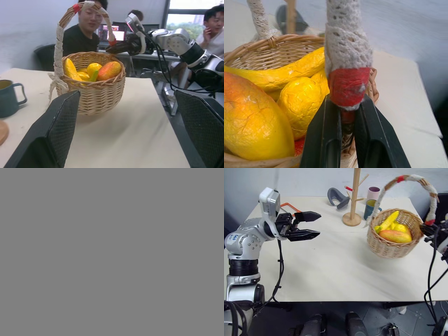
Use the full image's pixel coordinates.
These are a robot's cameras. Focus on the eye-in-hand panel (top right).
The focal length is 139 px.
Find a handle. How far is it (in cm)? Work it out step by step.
Position in the image: (347, 52)
Opposite edges: (324, 55), (372, 55)
Apparent span = 372 - 324 = 48 px
Real span ≈ 2.1 cm
Distance from the camera = focal length × real span / apparent span = 139 × 2.1 / 48 = 6.1 cm
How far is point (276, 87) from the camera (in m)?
0.19
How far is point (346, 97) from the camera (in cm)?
6.3
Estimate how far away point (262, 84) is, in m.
0.18
